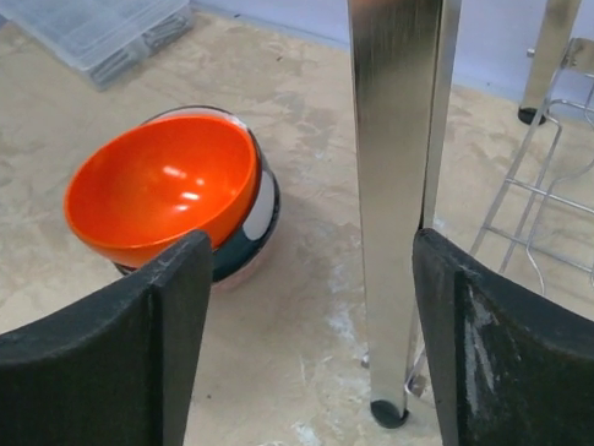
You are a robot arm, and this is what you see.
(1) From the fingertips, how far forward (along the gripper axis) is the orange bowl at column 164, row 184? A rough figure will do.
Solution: 13 cm.
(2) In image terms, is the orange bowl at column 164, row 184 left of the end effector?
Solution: Yes.
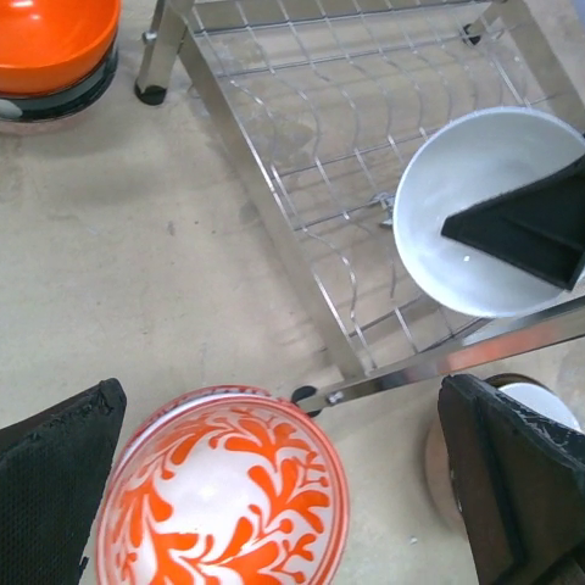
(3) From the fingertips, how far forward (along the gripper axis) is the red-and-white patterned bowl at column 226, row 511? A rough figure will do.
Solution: 2 cm.
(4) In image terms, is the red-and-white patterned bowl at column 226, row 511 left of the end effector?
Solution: Yes.
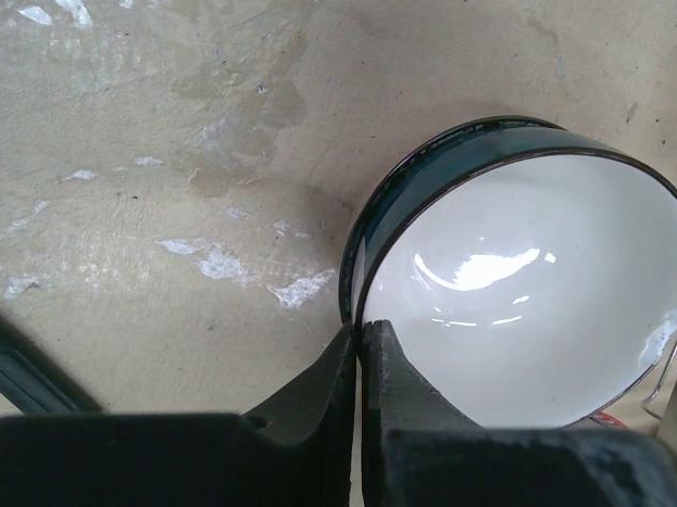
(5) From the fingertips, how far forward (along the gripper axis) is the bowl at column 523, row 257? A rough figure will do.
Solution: 4 cm.
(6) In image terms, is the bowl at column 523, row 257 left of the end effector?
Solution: No.
